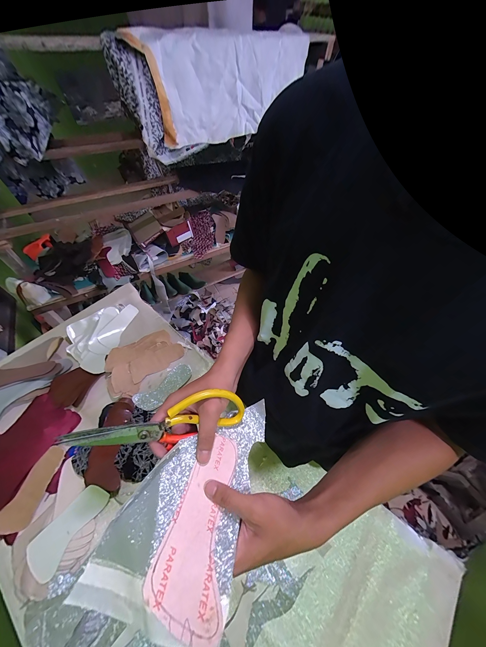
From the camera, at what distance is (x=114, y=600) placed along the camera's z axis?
0.203 meters

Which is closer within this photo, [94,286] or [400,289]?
[400,289]

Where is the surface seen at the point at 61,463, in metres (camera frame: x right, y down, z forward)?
(-0.430, 0.332, 0.530)

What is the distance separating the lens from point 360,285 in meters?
0.208

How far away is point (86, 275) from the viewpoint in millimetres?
1024

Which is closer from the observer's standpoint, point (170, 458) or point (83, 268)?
point (170, 458)

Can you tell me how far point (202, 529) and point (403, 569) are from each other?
523 mm

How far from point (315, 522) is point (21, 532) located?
0.623 m

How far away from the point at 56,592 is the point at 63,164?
49.27 inches

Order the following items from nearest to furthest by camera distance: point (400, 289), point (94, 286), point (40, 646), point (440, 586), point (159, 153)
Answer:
1. point (400, 289)
2. point (40, 646)
3. point (440, 586)
4. point (159, 153)
5. point (94, 286)

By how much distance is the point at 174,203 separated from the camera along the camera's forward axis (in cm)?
114.0

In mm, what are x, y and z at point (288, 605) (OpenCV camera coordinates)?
(87, 542, 428)

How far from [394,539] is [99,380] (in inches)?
32.73

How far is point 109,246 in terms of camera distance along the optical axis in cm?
107.1

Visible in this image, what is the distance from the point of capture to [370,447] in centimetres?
30.6

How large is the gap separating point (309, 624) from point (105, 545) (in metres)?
0.464

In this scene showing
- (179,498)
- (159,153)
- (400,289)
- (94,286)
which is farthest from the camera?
(94,286)

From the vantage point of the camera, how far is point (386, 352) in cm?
22.3

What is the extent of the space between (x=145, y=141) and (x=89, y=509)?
1.093 metres

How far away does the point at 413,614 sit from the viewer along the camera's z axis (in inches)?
16.53

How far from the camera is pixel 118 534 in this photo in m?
0.229

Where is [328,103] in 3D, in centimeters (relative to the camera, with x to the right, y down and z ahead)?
(7.6, -19.7, 20.0)

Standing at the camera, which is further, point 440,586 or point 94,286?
point 94,286
